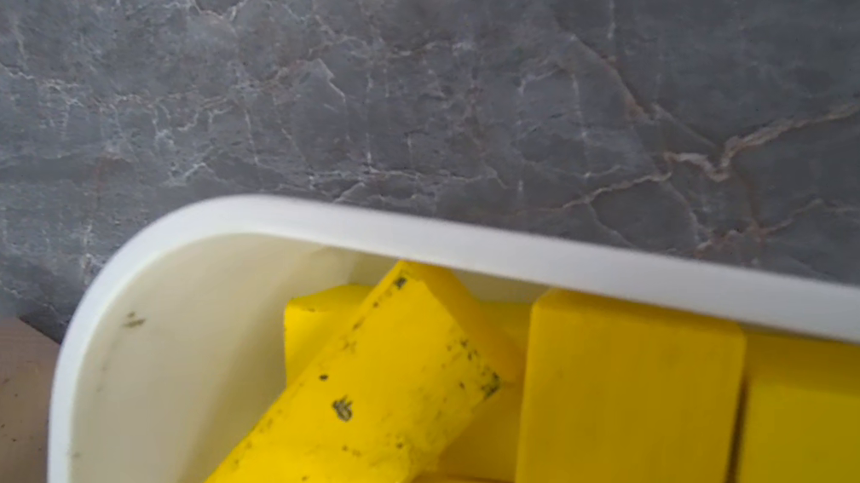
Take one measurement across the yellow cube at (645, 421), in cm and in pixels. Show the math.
Actual size ≈ 2.8 cm
Endpoints: (524, 399), (731, 437)
Apparent size = √((731 - 524)² + (437 - 399)²) = 210 px
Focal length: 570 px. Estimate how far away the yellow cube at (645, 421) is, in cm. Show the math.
Depth = focal length · actual size / apparent size = 570 · 2.8 / 210 = 7.6 cm
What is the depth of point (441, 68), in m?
0.145
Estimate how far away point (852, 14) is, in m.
0.118
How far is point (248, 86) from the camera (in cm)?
16.2
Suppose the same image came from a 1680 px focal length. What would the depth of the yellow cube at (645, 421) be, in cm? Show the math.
Depth = focal length · actual size / apparent size = 1680 · 2.8 / 210 = 22.4 cm
